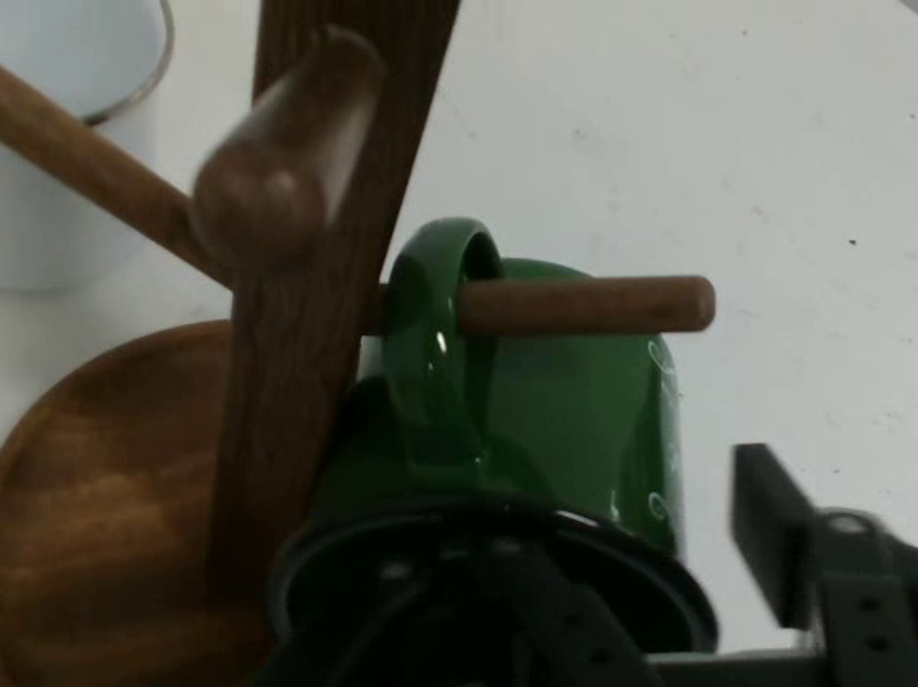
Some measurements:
> Where along the depth axis is the low peg, counting from the camera?
a. 3.5 centimeters
b. 7.5 centimeters
c. 16.0 centimeters
c.
> How far does the camera sit from the green mug?
a. 3.6 centimeters
b. 6.2 centimeters
c. 10.6 centimeters
d. 18.3 centimeters
d.
> Which one's further back, the white cup or the brown wooden mug tree?
a. the brown wooden mug tree
b. the white cup
b.
> Tell me how far it is between the low peg at x=586, y=303 and the white cup at x=45, y=220.
a. 17.6 centimeters
b. 29.2 centimeters
a.
> How big is the low peg along its longest side?
a. 4.2 centimeters
b. 2.5 centimeters
c. 1.5 centimeters
a.
